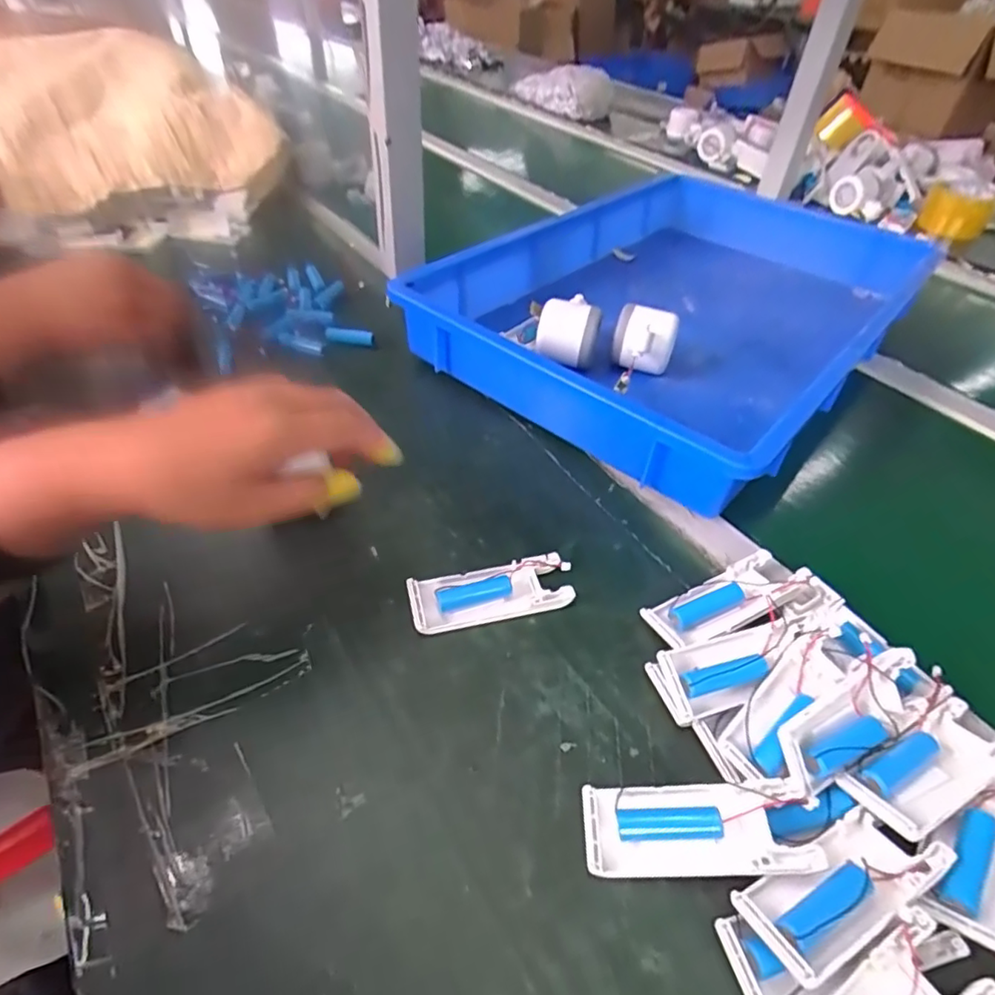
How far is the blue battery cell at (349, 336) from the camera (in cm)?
60.4
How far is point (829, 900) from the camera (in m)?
0.254
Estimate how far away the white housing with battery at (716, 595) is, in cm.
38.5
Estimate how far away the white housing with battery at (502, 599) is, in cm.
38.7
